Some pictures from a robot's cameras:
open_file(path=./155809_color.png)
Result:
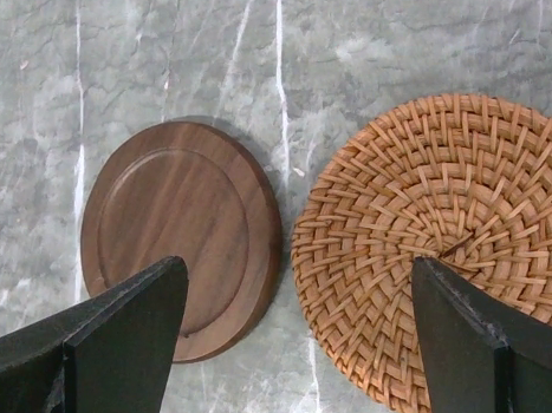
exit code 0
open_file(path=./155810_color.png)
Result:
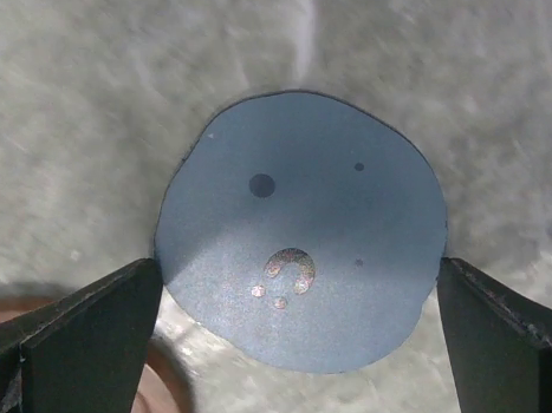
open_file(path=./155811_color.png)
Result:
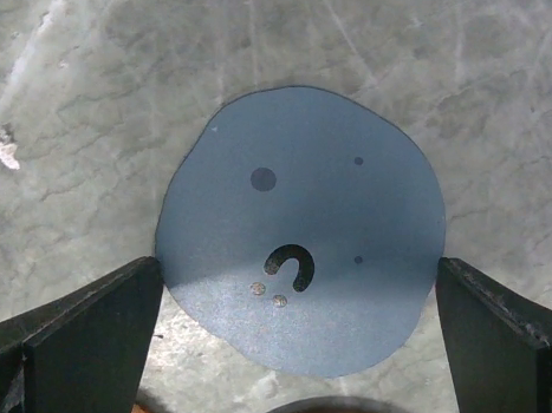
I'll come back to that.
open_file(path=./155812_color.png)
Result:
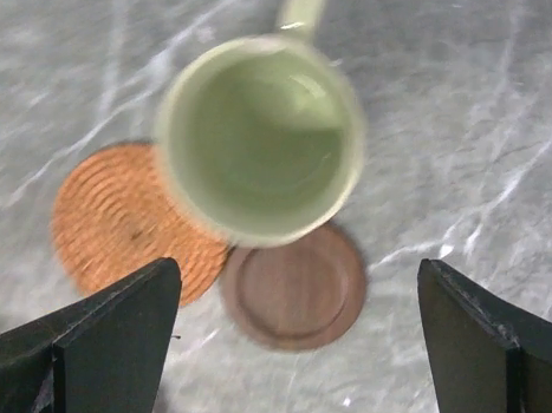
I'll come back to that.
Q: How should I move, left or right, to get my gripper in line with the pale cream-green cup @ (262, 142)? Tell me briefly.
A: From what I can see, left.
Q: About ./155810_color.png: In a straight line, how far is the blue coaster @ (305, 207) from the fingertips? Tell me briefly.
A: roughly 1.9 cm
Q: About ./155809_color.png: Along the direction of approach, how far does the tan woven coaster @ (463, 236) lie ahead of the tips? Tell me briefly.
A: 0.6 cm forward.
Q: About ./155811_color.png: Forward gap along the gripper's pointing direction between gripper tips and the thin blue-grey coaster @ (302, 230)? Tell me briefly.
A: Estimated 0.7 cm.
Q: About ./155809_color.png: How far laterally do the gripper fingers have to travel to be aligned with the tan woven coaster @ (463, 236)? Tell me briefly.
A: It comes to 4.8 cm to the right.
